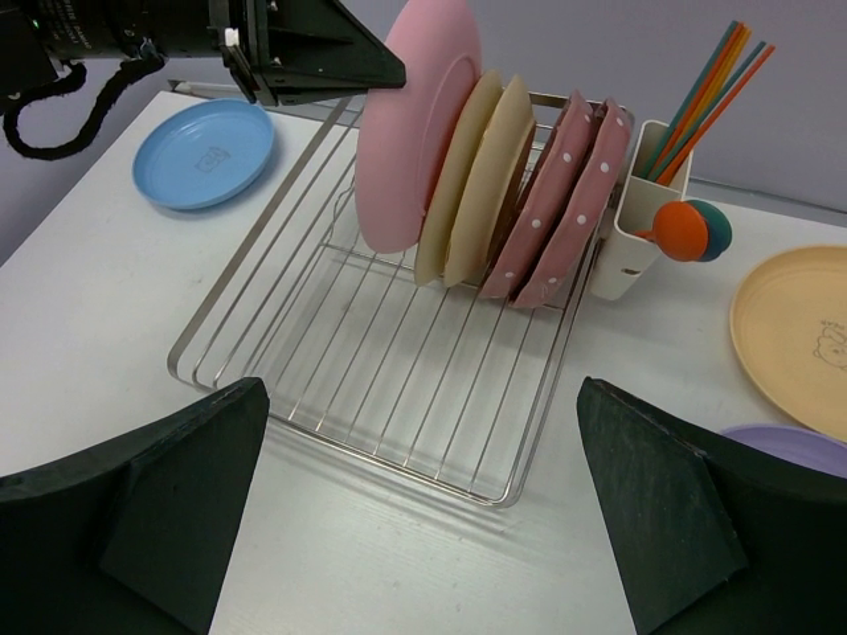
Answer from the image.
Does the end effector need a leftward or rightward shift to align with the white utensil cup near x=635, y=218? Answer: right
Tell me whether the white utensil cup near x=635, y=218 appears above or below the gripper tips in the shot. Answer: above
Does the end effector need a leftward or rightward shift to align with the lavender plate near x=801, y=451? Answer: right
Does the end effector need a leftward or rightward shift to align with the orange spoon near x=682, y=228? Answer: right
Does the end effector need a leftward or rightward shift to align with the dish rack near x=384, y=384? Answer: left
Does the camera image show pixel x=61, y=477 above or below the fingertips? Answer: below
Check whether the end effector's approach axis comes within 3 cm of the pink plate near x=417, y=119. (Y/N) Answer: N
